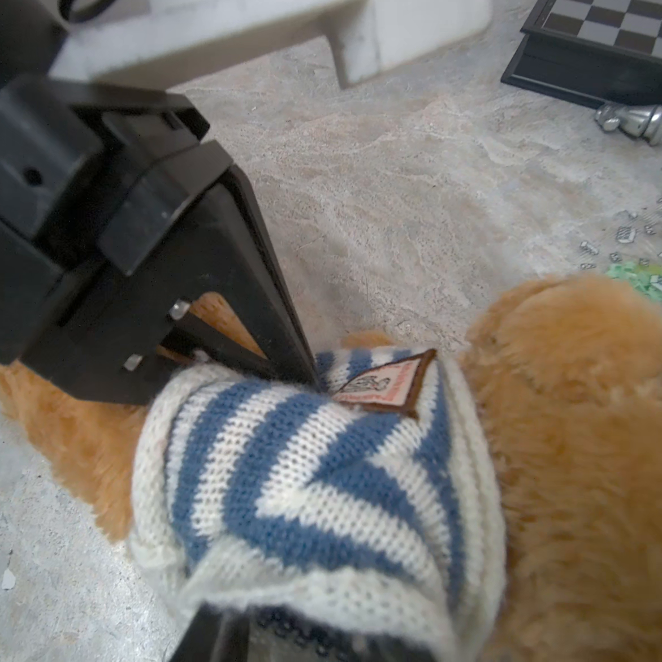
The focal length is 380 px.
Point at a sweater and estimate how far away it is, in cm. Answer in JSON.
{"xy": [298, 483], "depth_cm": 8.1}
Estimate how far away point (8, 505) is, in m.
0.200
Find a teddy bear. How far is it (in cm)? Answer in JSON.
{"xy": [650, 483], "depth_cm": 8.8}
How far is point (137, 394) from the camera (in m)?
0.113
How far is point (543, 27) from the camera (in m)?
0.315
